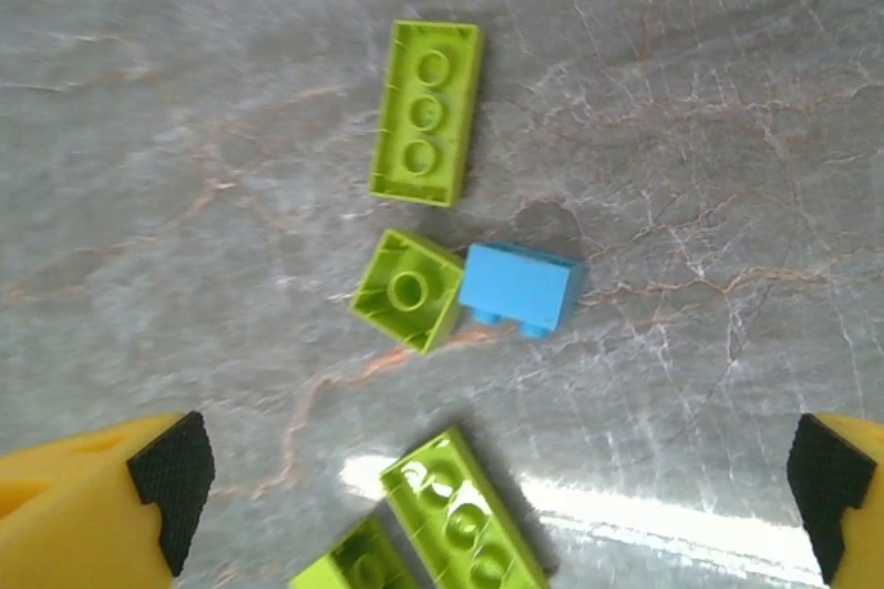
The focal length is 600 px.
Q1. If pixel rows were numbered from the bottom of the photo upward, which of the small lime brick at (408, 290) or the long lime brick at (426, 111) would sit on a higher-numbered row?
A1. the long lime brick

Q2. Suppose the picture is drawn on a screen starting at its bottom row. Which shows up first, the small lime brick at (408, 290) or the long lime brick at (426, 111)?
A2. the small lime brick

